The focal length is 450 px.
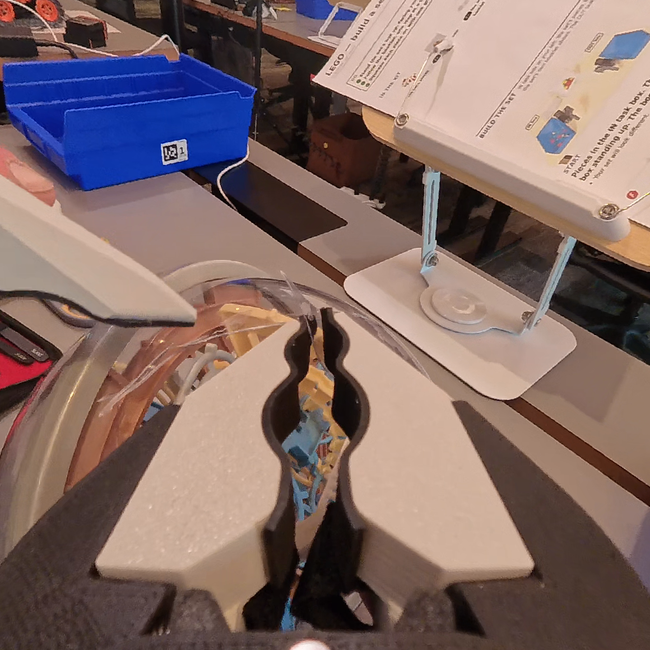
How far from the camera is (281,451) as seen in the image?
8.5 centimetres

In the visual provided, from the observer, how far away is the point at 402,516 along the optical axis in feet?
0.226

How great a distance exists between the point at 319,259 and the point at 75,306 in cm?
45.6

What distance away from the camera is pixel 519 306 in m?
0.525

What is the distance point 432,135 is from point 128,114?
40.7cm

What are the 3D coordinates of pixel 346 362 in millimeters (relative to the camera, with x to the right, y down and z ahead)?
(5, 10, 107)

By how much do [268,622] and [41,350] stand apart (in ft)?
1.112

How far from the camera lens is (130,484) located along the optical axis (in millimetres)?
73

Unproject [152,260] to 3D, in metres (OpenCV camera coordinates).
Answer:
(-0.196, -0.069, 0.515)

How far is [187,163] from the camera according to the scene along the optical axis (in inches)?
27.56

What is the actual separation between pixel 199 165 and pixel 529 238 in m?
2.120

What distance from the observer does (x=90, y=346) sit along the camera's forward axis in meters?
0.137

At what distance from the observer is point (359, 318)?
319mm

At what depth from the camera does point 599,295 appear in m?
2.066

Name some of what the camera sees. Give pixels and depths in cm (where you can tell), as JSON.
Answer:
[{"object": "blue bin", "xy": [128, 112], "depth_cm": 59.0}, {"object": "thin clear film", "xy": [310, 310]}, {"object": "printed instruction sheet", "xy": [594, 54], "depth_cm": 37.5}, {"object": "tilted white stand", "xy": [459, 316], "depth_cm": 48.8}, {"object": "ball", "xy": [52, 409], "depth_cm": 12.5}]
